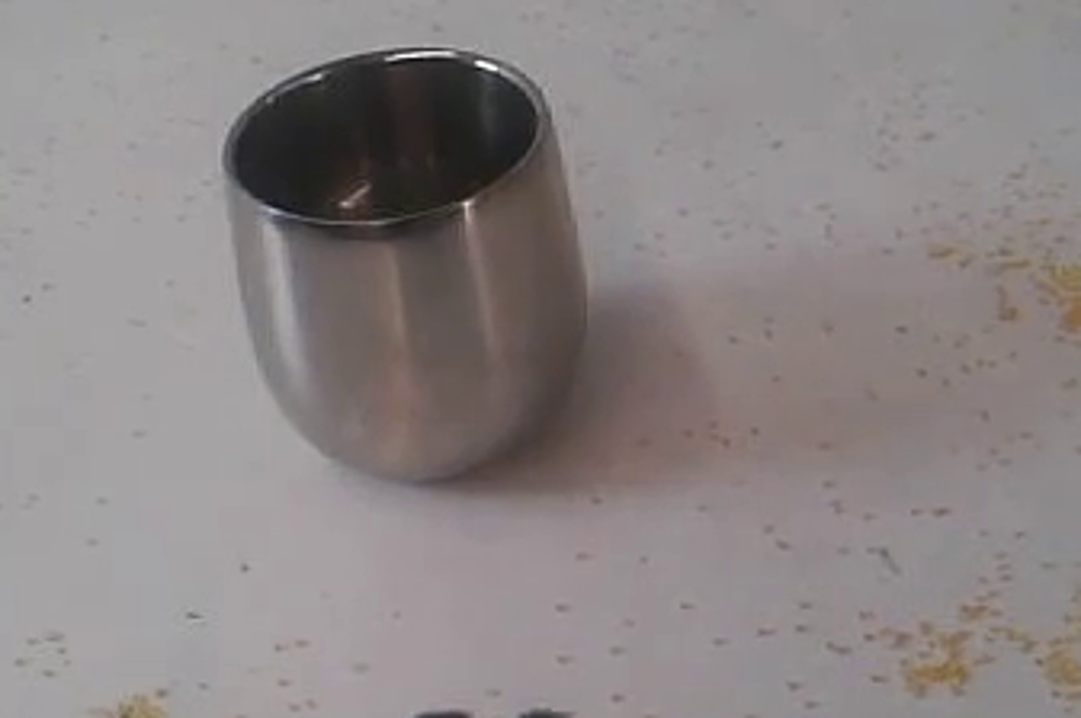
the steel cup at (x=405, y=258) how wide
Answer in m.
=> 0.072 metres
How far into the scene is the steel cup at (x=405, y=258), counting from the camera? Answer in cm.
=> 30.5 centimetres
